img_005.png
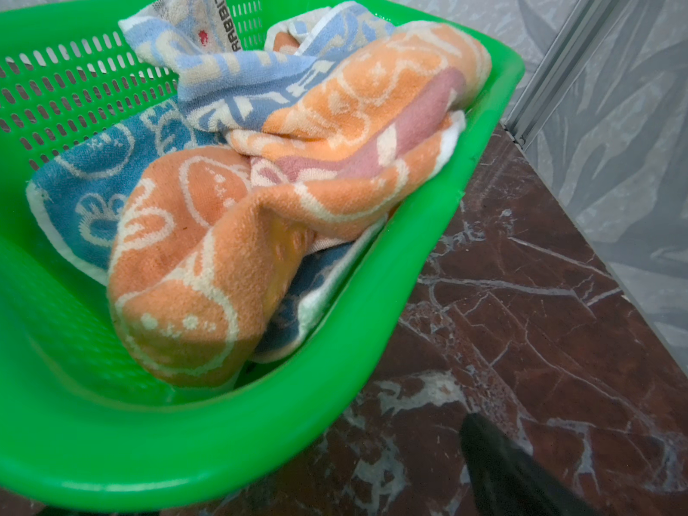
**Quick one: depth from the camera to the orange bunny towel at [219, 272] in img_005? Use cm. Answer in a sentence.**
It's 11.0 cm away.

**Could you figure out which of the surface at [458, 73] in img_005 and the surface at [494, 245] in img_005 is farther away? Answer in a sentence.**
I think the surface at [494, 245] in img_005.

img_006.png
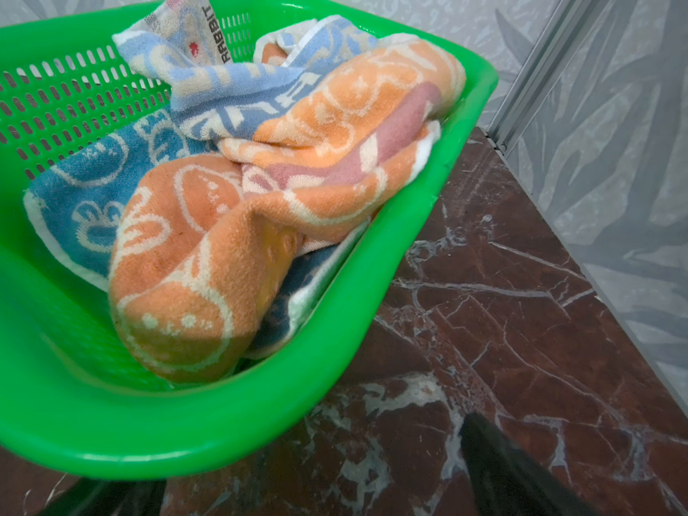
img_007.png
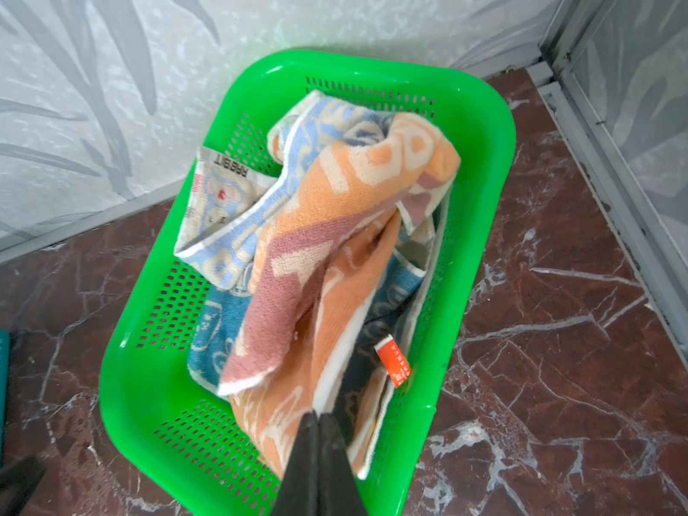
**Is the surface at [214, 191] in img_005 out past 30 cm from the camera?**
No.

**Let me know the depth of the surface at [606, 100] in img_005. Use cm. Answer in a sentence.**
I'd say 36.1 cm.

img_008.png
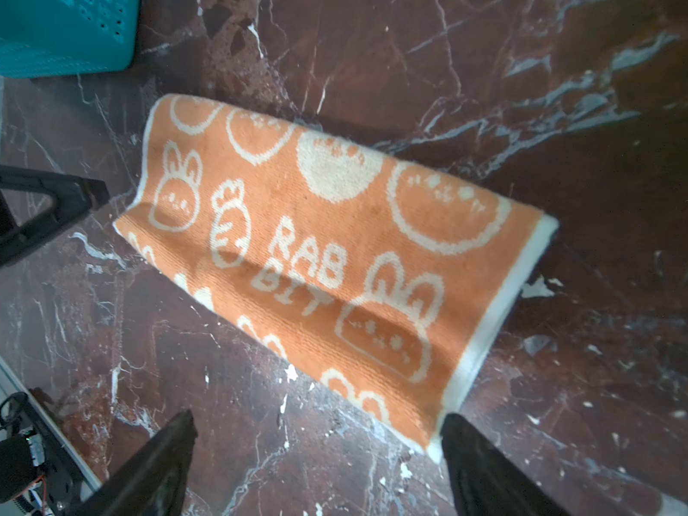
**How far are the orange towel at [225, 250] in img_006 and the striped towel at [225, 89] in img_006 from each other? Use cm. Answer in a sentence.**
It's about 16.0 cm.

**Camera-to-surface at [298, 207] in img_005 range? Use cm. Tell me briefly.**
Approximately 11.7 cm.

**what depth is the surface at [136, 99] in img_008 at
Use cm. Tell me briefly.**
Roughly 25.6 cm.

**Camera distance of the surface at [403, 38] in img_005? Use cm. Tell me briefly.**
Roughly 17.3 cm from the viewpoint.

